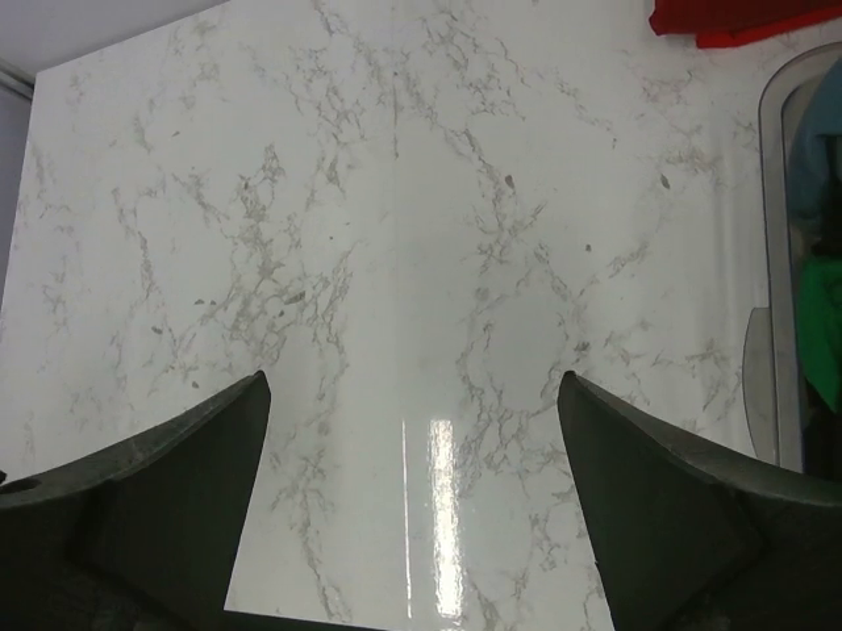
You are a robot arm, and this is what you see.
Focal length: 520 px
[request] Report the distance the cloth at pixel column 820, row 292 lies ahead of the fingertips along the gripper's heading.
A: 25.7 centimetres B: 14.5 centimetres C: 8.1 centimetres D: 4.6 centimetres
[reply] B: 14.5 centimetres
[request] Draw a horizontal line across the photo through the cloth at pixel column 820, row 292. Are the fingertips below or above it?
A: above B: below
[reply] B: below
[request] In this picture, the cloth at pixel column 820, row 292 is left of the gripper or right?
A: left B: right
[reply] B: right
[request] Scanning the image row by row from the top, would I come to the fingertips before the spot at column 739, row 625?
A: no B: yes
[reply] B: yes
